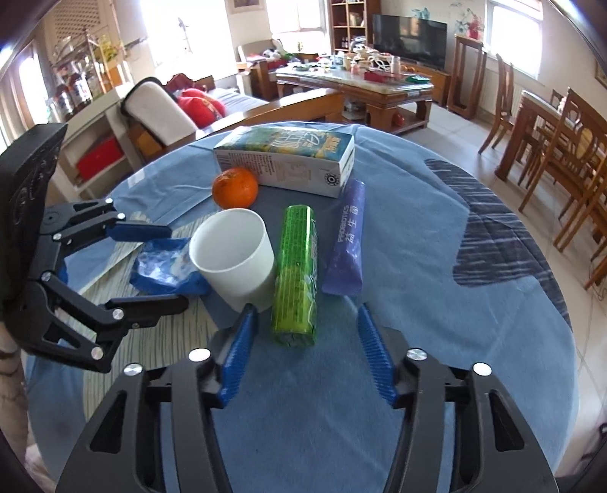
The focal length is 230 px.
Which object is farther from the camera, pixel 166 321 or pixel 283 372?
pixel 166 321

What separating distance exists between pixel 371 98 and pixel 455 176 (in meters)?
1.575

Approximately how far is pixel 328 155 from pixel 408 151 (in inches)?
4.33

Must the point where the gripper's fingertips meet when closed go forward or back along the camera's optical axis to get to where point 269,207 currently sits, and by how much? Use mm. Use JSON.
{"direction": "forward", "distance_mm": 59}

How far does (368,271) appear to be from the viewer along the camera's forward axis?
143mm

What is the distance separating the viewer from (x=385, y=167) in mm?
202

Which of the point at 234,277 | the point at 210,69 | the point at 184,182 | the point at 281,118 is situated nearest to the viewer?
the point at 234,277

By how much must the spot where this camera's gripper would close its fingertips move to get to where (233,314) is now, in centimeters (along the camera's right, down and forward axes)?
(-4.4, 0.1, 0.5)

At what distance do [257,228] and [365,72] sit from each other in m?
1.927

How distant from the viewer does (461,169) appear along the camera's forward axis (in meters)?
0.191

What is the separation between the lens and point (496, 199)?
6.45 inches

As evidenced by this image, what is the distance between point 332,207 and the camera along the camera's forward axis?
18.1 cm

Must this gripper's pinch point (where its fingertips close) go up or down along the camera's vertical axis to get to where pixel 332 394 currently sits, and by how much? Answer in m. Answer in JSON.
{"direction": "down", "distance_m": 0.035}

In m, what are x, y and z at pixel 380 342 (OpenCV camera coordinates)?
(0.030, 0.035, 0.084)

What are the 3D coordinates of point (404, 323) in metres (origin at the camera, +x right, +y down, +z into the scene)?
(0.057, 0.040, 0.120)

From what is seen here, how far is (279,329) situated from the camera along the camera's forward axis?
4.00 inches

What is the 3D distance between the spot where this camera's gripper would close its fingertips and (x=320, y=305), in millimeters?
11

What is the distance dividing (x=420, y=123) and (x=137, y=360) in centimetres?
232.8

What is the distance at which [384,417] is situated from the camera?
0.092m

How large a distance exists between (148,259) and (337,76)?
200.2 cm

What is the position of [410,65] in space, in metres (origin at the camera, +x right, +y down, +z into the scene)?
(1.402, -2.504, 2.135)

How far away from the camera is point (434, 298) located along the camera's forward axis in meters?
0.126

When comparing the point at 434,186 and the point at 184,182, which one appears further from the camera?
the point at 184,182

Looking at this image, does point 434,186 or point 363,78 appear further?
point 363,78

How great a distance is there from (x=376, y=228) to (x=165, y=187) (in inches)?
8.94

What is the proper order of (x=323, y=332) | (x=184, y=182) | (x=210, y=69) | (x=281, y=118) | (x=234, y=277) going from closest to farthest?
(x=234, y=277) < (x=323, y=332) < (x=184, y=182) < (x=281, y=118) < (x=210, y=69)

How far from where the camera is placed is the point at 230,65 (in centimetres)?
240.7
